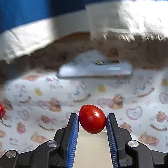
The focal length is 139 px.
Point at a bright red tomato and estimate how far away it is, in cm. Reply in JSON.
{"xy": [92, 119], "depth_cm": 11.6}
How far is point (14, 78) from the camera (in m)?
0.288
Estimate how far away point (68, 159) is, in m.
0.071
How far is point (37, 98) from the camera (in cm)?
28.1
